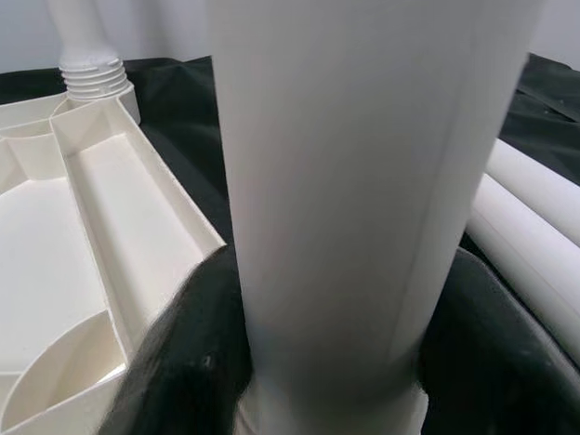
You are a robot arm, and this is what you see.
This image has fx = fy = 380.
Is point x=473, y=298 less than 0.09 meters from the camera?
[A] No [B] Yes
B
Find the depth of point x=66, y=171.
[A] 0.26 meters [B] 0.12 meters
A
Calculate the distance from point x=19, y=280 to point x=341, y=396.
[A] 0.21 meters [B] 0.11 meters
A
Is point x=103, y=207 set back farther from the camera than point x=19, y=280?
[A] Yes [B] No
A
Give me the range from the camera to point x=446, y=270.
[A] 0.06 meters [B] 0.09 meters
A
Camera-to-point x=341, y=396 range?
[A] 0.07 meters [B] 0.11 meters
A
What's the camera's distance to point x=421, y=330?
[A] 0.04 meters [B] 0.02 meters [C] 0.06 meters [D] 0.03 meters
C
